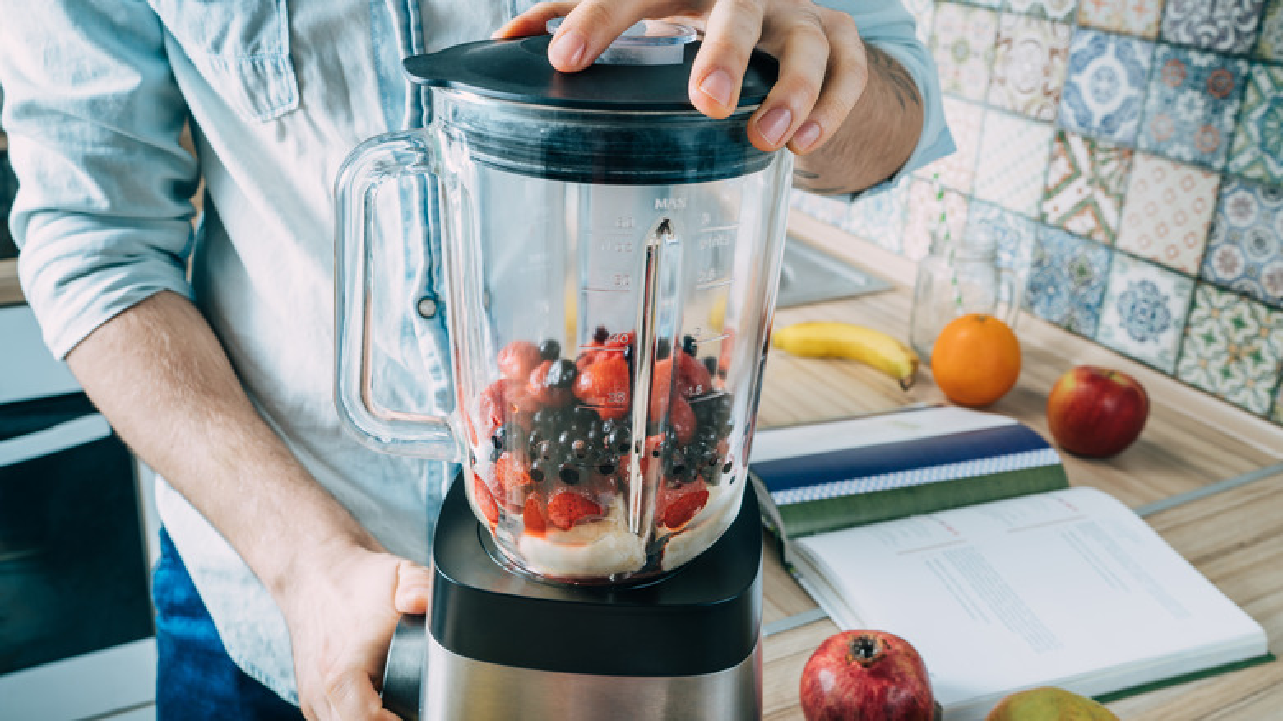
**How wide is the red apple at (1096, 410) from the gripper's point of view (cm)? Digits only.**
7.5

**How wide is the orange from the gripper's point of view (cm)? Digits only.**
7.1

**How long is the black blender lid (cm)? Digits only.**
14.7

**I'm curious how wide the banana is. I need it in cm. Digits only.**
2.9

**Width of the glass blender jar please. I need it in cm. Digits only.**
19.2

